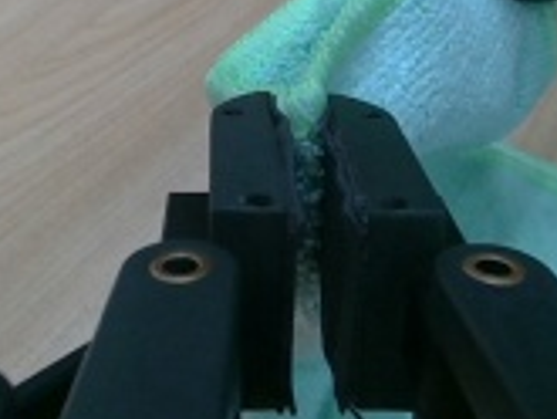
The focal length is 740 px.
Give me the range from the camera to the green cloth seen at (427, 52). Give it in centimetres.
13.4
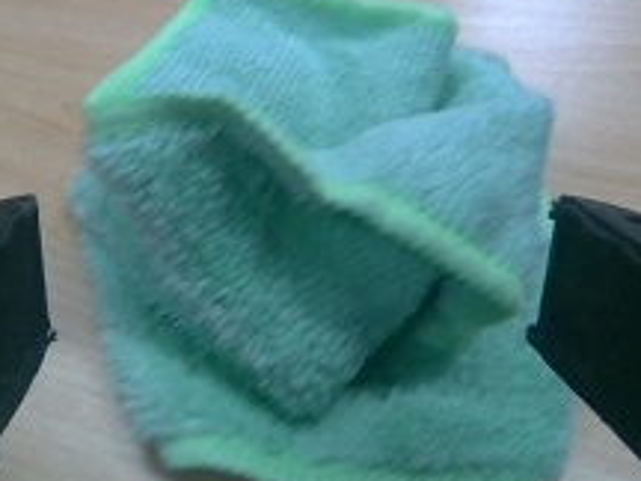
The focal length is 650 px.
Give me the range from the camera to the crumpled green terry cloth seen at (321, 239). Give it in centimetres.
13.4
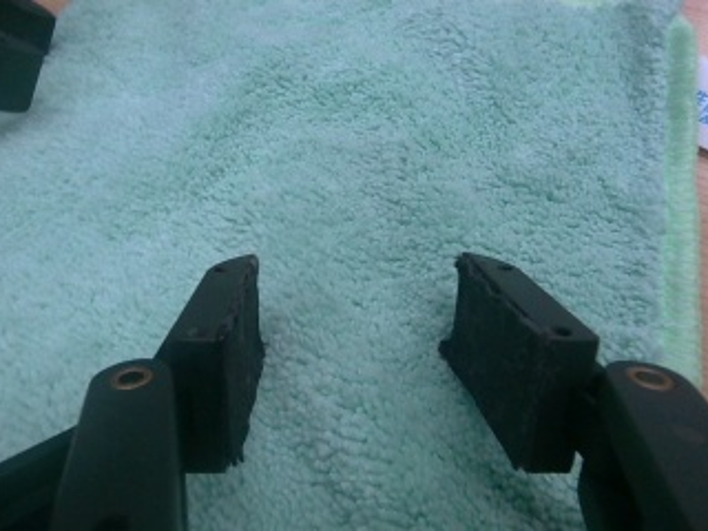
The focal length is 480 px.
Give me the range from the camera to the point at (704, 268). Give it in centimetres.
11.8
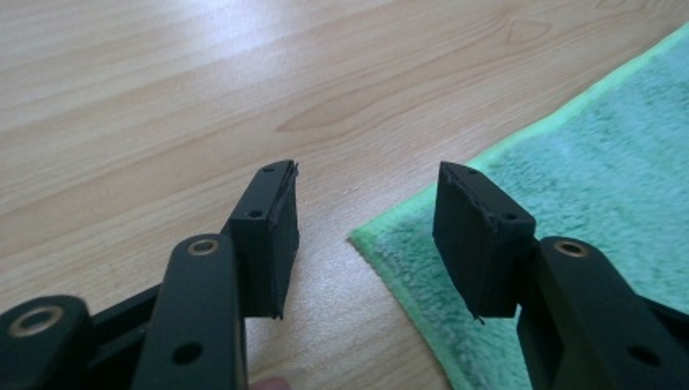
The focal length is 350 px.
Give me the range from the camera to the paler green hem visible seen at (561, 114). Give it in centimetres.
15.1
